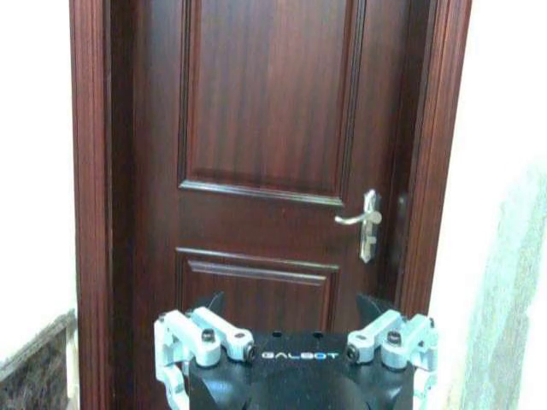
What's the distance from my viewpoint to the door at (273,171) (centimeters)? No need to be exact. around 74 cm
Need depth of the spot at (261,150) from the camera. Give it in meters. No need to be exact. around 0.74 m
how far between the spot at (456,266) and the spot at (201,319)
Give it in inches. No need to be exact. around 27 in
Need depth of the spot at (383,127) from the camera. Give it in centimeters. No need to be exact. around 72 cm
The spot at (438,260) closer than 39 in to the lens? yes
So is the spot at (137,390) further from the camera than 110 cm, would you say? no
